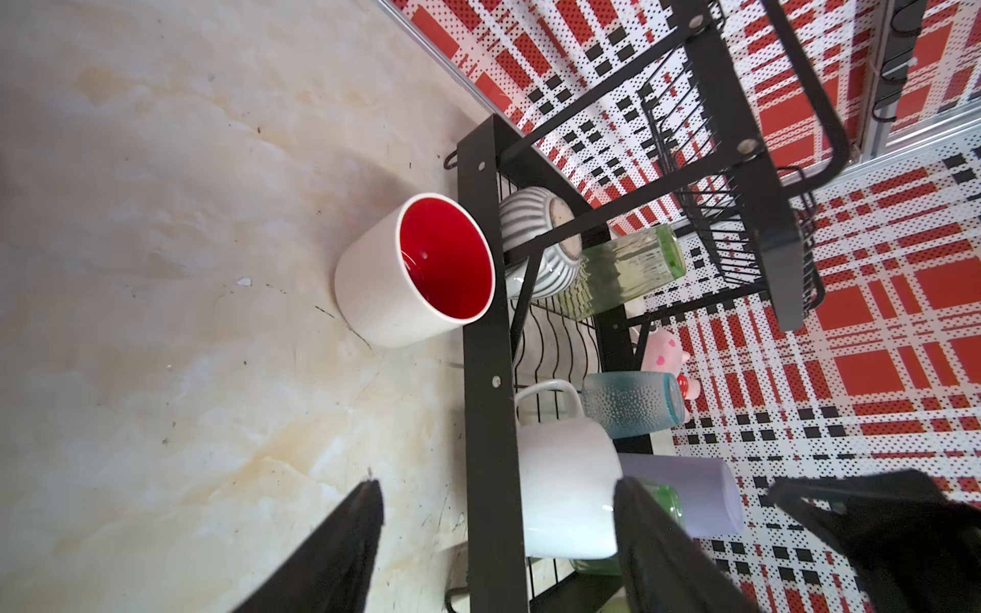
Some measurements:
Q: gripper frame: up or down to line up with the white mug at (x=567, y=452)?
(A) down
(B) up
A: (A) down
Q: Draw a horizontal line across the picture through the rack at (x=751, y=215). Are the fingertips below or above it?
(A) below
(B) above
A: (A) below
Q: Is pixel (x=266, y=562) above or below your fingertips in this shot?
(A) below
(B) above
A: (A) below
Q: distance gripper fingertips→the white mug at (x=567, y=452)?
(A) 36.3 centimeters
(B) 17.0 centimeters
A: (B) 17.0 centimeters
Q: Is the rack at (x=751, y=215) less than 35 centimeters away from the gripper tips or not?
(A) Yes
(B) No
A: (A) Yes
